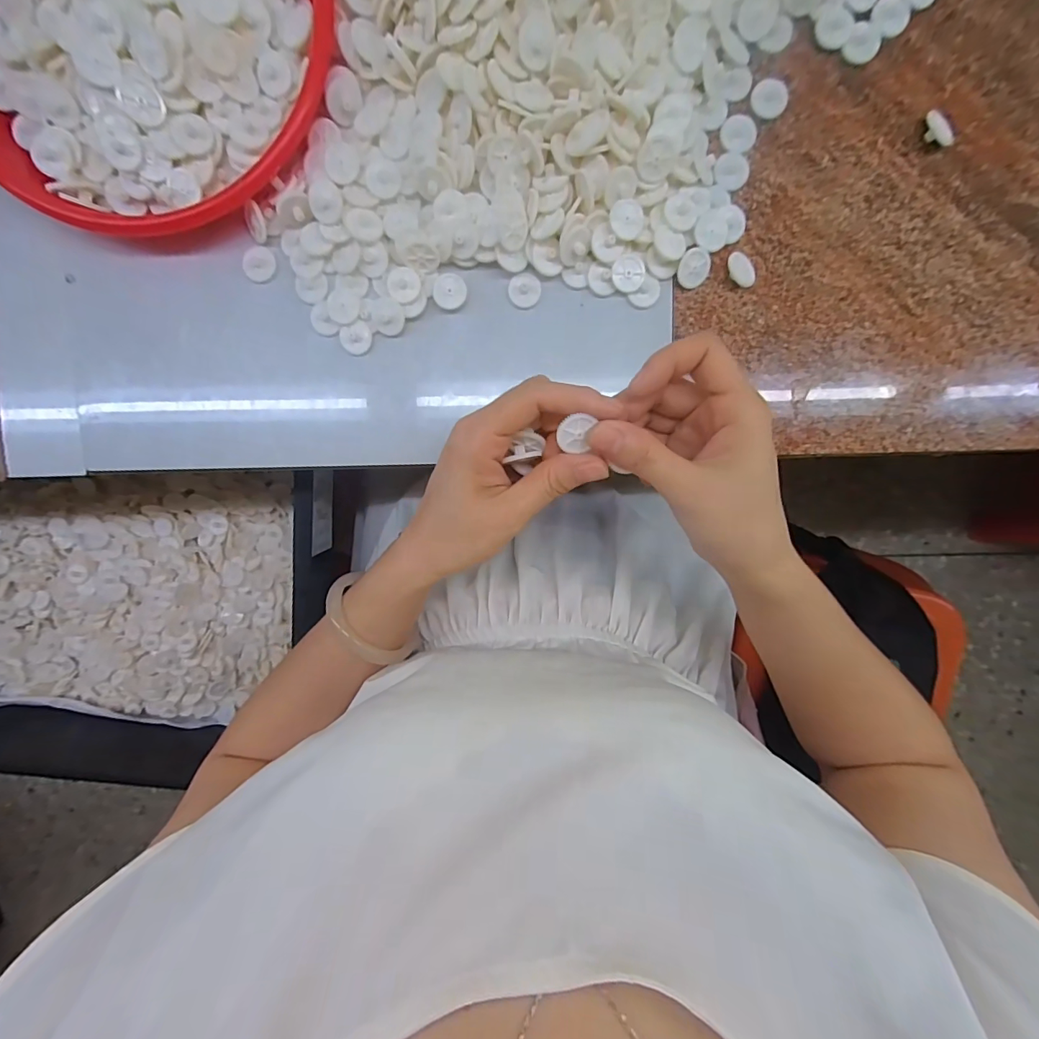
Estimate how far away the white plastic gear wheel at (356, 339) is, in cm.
29.3
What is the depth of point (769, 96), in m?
0.273
